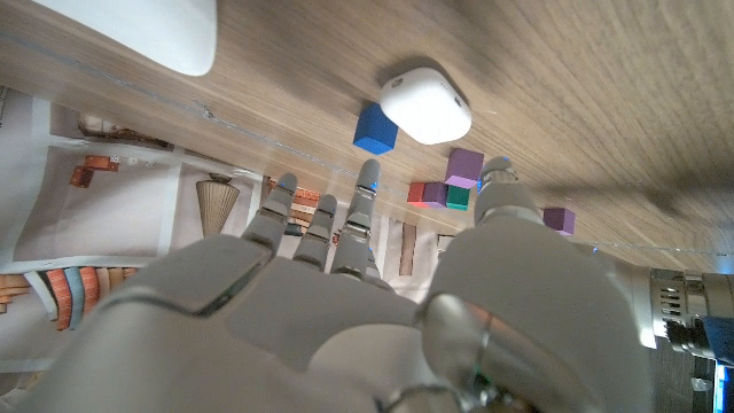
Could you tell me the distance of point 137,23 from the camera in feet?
0.46

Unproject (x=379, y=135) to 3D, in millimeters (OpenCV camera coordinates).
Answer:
(6, -56, 194)

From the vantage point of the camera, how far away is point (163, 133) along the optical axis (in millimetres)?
436

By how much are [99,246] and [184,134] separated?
255 millimetres

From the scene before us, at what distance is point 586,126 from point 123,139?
673mm

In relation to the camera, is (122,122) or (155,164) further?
(155,164)

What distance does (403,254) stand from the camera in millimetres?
770

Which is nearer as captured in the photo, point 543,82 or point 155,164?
point 543,82

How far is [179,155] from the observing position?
0.50m

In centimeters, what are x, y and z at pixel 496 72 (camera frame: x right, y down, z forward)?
(6.8, -7.2, 13.9)

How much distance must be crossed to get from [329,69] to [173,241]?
0.52m

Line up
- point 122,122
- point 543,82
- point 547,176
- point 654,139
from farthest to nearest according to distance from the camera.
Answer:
point 122,122
point 547,176
point 654,139
point 543,82

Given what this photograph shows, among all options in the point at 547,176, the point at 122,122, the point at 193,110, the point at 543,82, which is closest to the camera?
the point at 543,82

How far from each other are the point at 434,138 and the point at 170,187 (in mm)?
533

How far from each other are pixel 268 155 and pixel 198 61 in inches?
10.27

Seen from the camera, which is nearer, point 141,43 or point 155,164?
point 141,43

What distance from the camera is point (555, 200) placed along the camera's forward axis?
0.975 ft

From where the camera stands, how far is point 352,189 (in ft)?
1.67

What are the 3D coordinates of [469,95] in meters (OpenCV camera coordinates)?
(0.062, -0.070, 0.162)

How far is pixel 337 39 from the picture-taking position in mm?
143

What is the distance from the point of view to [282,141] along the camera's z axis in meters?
0.33

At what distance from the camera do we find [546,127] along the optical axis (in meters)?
0.17

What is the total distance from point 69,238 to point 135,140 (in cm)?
18.5
